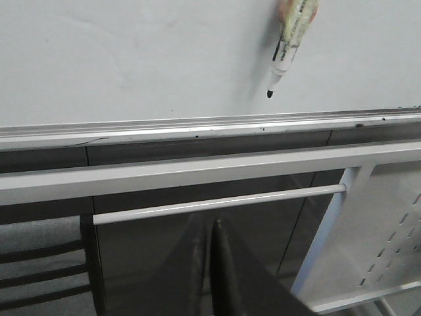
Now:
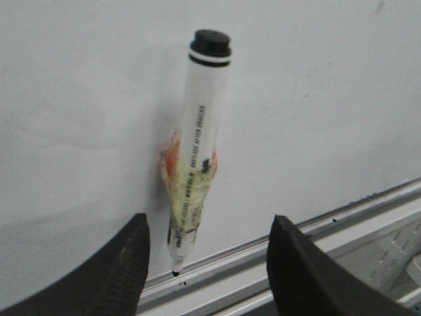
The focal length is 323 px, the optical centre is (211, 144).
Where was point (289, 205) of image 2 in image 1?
[353, 85]
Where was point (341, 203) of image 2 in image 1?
[392, 103]
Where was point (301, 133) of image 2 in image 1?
[377, 9]
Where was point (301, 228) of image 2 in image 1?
[356, 116]
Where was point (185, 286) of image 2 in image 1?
[263, 131]
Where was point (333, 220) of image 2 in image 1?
[383, 119]
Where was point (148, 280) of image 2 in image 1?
[239, 115]
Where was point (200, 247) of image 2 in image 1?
[280, 99]
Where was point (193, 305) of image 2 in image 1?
[261, 161]
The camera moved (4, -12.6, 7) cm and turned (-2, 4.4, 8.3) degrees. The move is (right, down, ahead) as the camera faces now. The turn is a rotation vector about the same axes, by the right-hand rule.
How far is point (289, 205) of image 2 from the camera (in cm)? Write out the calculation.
In image 1: (353, 85)
Lens distortion: small
With the camera's turn undone = (353, 85) rotated by (2, -4.4, -8.3) degrees = (315, 57)
Parallax in y = 57 - 205 = -148 px
Pixels from centre = 57 - 144 = -87 px
Depth = (focal length · move down - pixels from centre · move ahead) / parallax = (323 · (-12.6) - (-87) · 7) / (-148) = (-4069.8 - (-609)) / (-148) = -3460.8 / (-148) = 23.4 cm
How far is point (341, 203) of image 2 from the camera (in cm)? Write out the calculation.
In image 1: (392, 103)
Lens distortion: small
With the camera's turn undone = (392, 103) rotated by (2, -4.4, -8.3) degrees = (354, 70)
Parallax in y = 70 - 203 = -133 px
Pixels from centre = 70 - 144 = -74 px
Depth = (focal length · move down - pixels from centre · move ahead) / parallax = (323 · (-12.6) - (-74) · 7) / (-133) = (-4069.8 - (-518)) / (-133) = -3551.8 / (-133) = 26.7 cm
